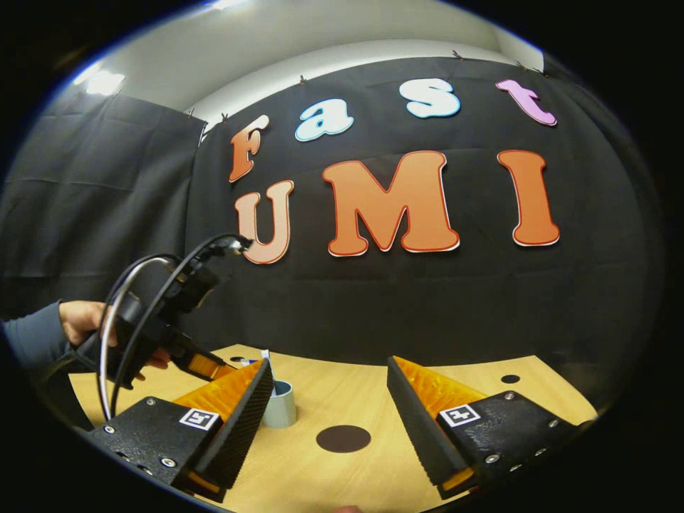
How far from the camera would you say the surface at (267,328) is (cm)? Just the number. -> 78.4
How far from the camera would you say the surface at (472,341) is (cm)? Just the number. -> 52.5
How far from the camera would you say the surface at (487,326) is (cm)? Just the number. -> 50.9
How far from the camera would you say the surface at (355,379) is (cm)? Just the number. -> 57.0
